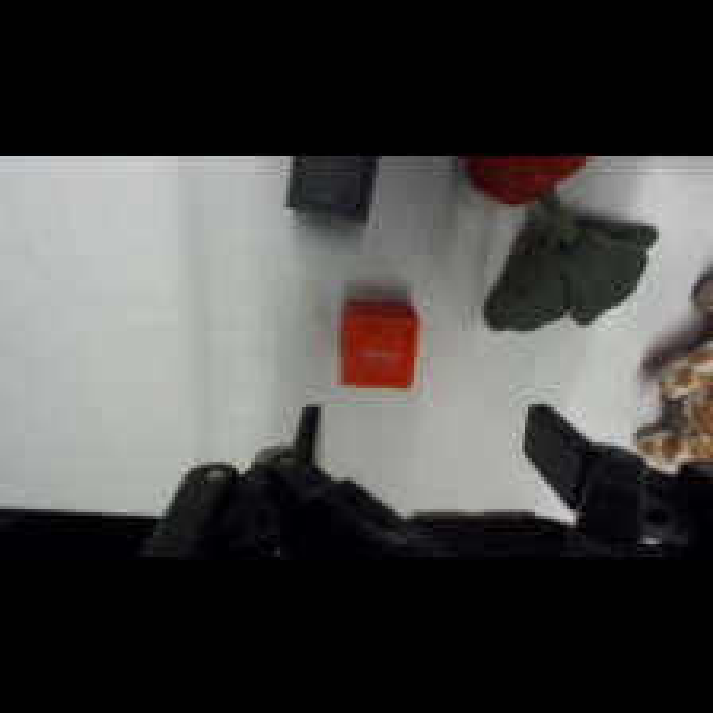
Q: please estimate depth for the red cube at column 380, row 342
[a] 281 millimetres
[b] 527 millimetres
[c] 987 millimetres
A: a
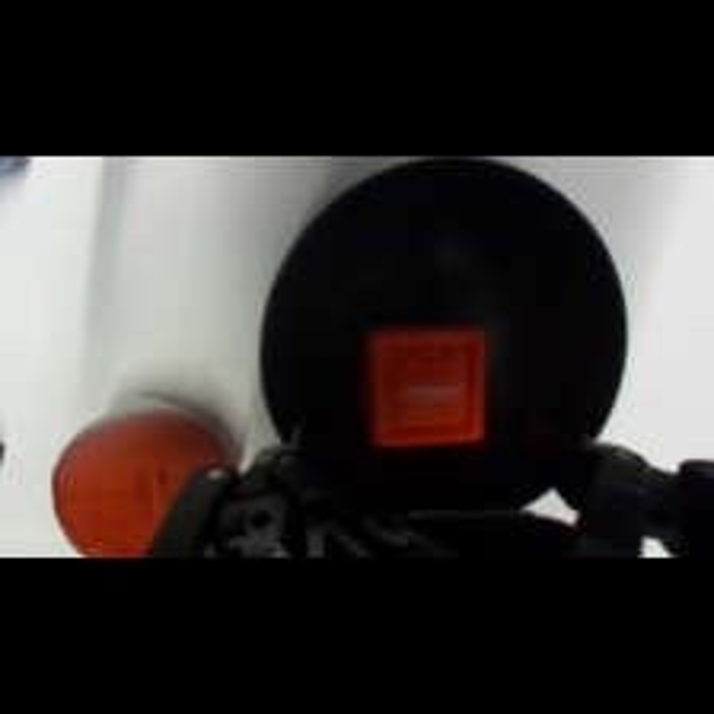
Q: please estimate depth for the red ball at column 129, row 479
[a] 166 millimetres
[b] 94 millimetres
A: a
